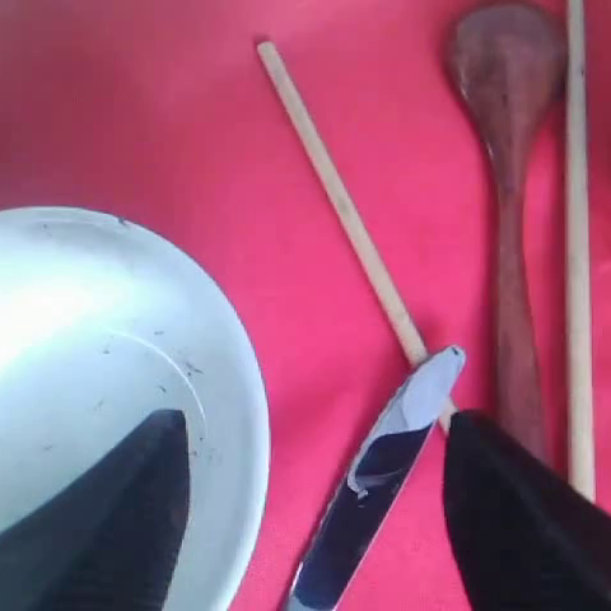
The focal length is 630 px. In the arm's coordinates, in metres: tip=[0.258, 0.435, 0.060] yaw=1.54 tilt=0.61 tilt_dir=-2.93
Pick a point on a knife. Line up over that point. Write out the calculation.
Knife: at (383, 463)
Where the gripper would land: (353, 447)
Error right in the image ≈ 0.009 m
Error up in the image ≈ -0.005 m
Image right, in the arm's axes = (cos(yaw), sin(yaw)) = (cos(1.54), sin(1.54)) = (0.031, 1.000)
Image up, in the arm's axes = (-sin(yaw), cos(yaw)) = (-1.000, 0.031)
Move = error right * image right + error up * image up = 0.009 * (0.031, 1.000) + (-0.005) * (-1.000, 0.031) = (0.005, 0.009) m
New position = tip + move = (0.258, 0.435) + (0.005, 0.009) = (0.263, 0.444) m
Distance to move = sqrt(0.005^2 + 0.009^2) = 0.010 m
Lined up to begin with (within 0.02 m)? 0.010 < 0.02, so yes
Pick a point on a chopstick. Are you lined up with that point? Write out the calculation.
Chopstick: at (365, 251)
Where the gripper would land: (353, 447)
Error right in the image ≈ 0.003 m
Error up in the image ≈ 0.063 m
Image right, in the arm's axes = (cos(yaw), sin(yaw)) = (cos(1.54), sin(1.54)) = (0.031, 1.000)
Image up, in the arm's axes = (-sin(yaw), cos(yaw)) = (-1.000, 0.031)
Move = error right * image right + error up * image up = 0.003 * (0.031, 1.000) + 0.063 * (-1.000, 0.031) = (-0.063, 0.005) m
New position = tip + move = (0.258, 0.435) + (-0.063, 0.005) = (0.195, 0.440) m
Distance to move = sqrt((-0.063)^2 + 0.005^2) = 0.063 m
Lined up (within 0.02 m)? 0.063 >= 0.02, so no
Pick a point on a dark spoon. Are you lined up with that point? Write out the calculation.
Dark spoon: at (504, 57)
Where the gripper would land: (353, 447)
Error right in the image ≈ 0.051 m
Error up in the image ≈ 0.129 m
Image right, in the arm's axes = (cos(yaw), sin(yaw)) = (cos(1.54), sin(1.54)) = (0.031, 1.000)
Image up, in the arm's axes = (-sin(yaw), cos(yaw)) = (-1.000, 0.031)
Move = error right * image right + error up * image up = 0.051 * (0.031, 1.000) + 0.129 * (-1.000, 0.031) = (-0.127, 0.055) m
New position = tip + move = (0.258, 0.435) + (-0.127, 0.055) = (0.131, 0.490) m
Distance to move = sqrt((-0.127)^2 + 0.055^2) = 0.138 m
Lined up (within 0.02 m)? 0.138 >= 0.02, so no
